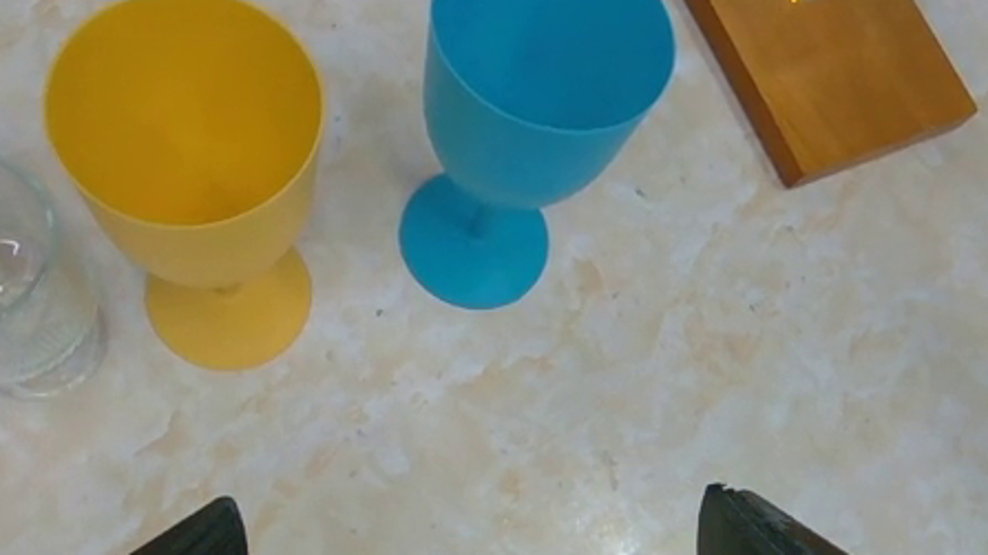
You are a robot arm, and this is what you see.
Input: If the yellow goblet seen at (184, 98) were shoved straight away from the blue goblet seen at (549, 65), which way would it slide in the camera's view, left or right?
(A) left
(B) right
Output: A
Input: If a cover slid in from the right edge of the image, would the blue goblet seen at (549, 65) be hidden after or before the yellow goblet seen at (184, 98)?
(A) before
(B) after
Output: A
